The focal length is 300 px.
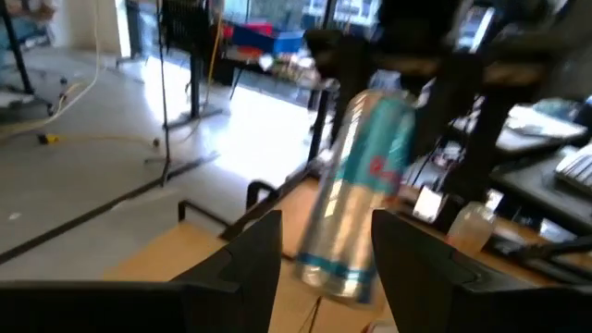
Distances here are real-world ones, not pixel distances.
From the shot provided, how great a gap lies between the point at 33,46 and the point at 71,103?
78.4cm

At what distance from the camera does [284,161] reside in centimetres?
266.1

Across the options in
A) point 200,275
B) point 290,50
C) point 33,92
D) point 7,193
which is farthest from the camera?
point 33,92

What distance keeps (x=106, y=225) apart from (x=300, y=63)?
178.9 centimetres

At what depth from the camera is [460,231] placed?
585 mm

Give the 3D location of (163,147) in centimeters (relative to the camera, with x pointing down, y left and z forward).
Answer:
(-18.6, 114.3, 252.0)

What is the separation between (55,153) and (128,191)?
0.766 metres

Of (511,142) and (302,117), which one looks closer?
(511,142)

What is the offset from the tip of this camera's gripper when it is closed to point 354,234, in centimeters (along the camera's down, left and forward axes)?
(1.8, -2.2, 6.0)

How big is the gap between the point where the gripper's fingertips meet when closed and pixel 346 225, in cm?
6.5

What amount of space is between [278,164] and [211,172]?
0.585m

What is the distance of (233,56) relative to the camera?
7.468 feet

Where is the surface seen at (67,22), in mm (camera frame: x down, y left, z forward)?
(-1939, 3042, 3906)

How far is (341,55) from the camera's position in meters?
0.244

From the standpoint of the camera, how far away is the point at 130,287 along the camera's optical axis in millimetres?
35

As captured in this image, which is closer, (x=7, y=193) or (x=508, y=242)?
(x=508, y=242)

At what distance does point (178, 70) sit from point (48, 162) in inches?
86.21

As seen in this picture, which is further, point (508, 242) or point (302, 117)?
point (302, 117)

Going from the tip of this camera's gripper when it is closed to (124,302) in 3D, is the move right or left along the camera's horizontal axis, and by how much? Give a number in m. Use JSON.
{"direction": "left", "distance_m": 0.031}

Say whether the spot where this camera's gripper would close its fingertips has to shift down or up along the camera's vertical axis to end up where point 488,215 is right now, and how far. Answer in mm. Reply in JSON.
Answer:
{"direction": "down", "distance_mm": 69}

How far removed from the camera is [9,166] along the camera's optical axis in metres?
1.996

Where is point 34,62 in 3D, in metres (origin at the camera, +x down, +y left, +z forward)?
(-1.332, 3.280, 3.683)

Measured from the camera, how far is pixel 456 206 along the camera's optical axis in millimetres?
674

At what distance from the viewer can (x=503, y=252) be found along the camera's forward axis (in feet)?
2.095

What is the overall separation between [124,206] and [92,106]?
1.732 metres

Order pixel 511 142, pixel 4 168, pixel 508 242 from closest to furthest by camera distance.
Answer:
pixel 508 242, pixel 511 142, pixel 4 168

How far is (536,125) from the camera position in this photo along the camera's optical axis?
1060 millimetres
